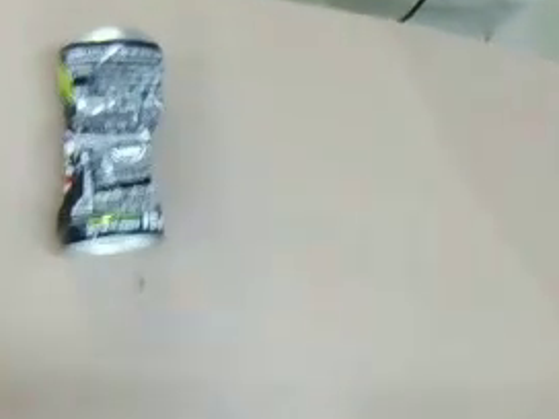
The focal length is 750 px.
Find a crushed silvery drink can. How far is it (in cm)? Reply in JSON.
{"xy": [109, 72], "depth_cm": 34.9}
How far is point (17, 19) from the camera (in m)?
0.376
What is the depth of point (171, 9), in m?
0.402
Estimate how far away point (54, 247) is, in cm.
37.9
